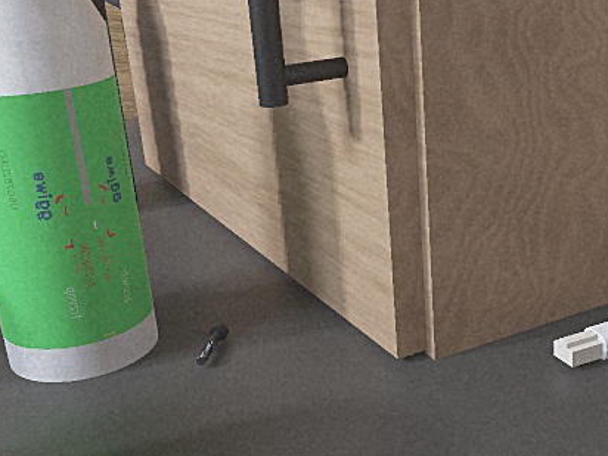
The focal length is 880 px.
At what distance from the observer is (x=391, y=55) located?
314 millimetres

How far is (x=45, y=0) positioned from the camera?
1.084ft

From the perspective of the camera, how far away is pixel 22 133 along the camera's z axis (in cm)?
33.5

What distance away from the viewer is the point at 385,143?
0.323 meters

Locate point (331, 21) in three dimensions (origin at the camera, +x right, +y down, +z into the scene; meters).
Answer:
(0.011, -0.080, 0.341)

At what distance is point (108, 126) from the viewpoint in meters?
0.354

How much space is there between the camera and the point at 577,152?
0.356 m

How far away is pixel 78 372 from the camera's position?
1.207ft

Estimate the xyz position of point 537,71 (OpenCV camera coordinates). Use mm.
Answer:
(91, -61, 336)

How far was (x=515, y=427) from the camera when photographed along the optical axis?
30.1 centimetres

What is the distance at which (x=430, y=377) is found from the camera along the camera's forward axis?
34.1 centimetres
